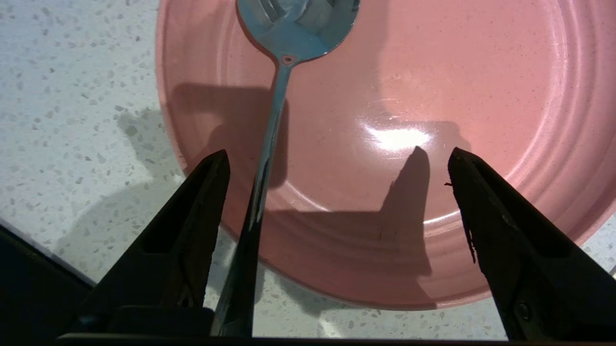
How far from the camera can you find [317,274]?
0.455ft

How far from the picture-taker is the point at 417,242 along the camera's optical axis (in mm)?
153

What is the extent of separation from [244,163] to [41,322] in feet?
0.455

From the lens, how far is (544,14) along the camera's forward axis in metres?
0.139

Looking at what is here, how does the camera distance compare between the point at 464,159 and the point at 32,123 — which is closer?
the point at 464,159

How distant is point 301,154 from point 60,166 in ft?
0.410

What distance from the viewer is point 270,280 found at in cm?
17.4

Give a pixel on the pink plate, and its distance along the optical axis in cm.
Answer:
(433, 86), 15.0 cm

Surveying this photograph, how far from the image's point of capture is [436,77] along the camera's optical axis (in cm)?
14.9

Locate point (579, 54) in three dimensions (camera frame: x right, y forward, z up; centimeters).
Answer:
(12.2, 13.7, 5.5)

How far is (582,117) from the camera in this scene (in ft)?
0.453

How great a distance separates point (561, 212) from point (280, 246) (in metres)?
0.126

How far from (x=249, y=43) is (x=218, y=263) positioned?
0.365 feet

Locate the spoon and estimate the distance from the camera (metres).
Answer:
(274, 119), 0.142 metres

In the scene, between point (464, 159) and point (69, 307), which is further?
point (69, 307)

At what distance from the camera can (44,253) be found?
168 mm

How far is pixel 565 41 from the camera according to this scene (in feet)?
0.454

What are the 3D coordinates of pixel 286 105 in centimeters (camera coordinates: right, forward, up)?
(-0.9, 15.2, 3.5)
